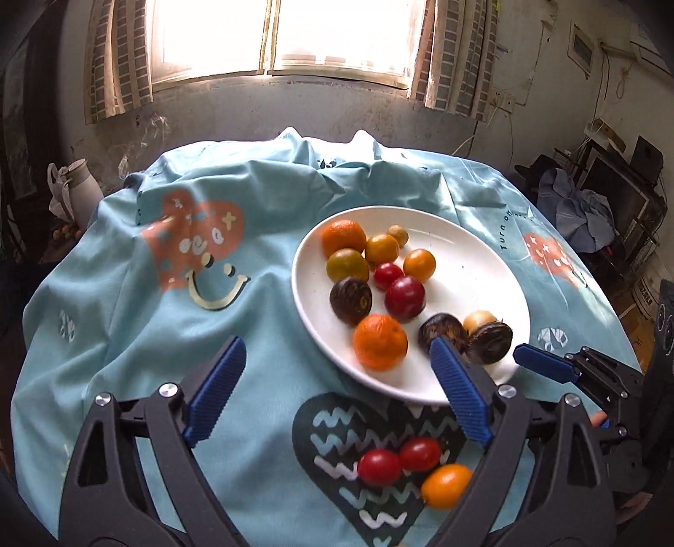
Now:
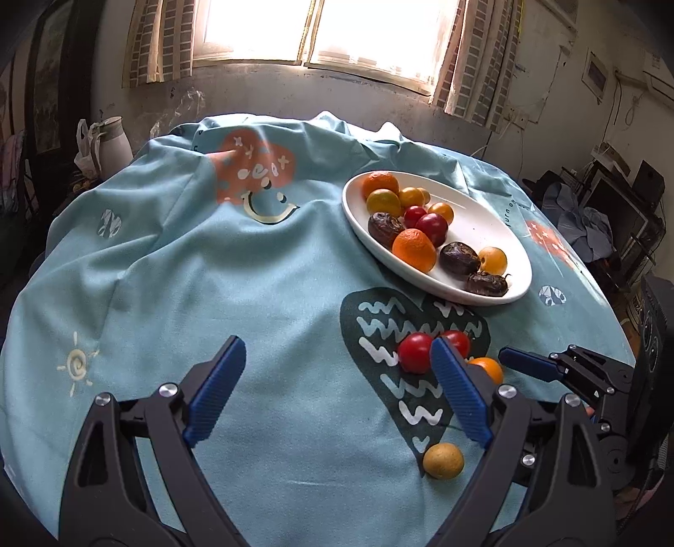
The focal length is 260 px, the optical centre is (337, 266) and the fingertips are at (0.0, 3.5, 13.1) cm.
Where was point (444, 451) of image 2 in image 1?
out of view
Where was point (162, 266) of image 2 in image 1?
[115, 386]
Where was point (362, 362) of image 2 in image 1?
[319, 480]
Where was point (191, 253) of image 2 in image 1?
[137, 370]
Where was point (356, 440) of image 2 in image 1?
[316, 545]
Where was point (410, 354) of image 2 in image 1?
[370, 474]
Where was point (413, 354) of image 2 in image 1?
[373, 474]
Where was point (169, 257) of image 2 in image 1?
[118, 376]
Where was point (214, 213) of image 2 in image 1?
[155, 311]
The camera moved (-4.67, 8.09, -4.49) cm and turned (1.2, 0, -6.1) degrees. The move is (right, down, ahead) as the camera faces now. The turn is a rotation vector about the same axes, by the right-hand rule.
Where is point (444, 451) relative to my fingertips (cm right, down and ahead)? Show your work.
Match in image 1: out of view, so can't triangulate
Estimated depth ≈ 12.1 cm
Right of the camera ≈ 6.7 cm
Down from the camera ≈ 11.5 cm
Offset = (right, down, depth) - fingertips = (6.7, 11.5, 12.1) - (0.0, 3.5, 13.1) = (6.7, 8.0, -1.0) cm
Between the fingers? no
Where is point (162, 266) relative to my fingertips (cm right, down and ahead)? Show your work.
Match in image 1: (115, 386)
Lens distortion: too large to triangulate
Estimated depth ≈ 18.1 cm
Right of the camera ≈ -14.5 cm
Down from the camera ≈ 0.0 cm
Offset = (right, down, depth) - fingertips = (-14.5, 0.0, 18.1) - (0.0, 3.5, 13.1) = (-14.5, -3.5, 5.0) cm
Between the fingers? no
